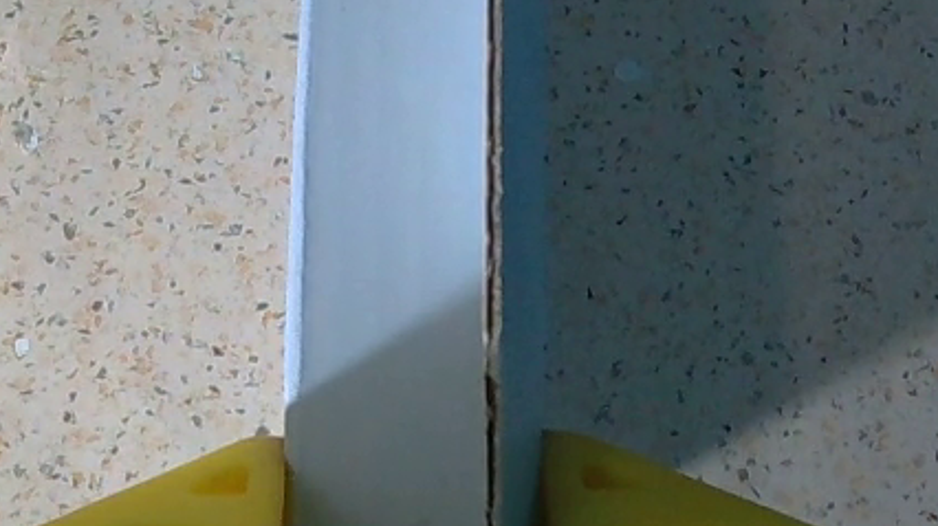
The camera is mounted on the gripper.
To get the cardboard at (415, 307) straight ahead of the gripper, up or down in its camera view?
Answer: up
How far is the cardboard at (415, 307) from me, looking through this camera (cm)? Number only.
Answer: 8.2
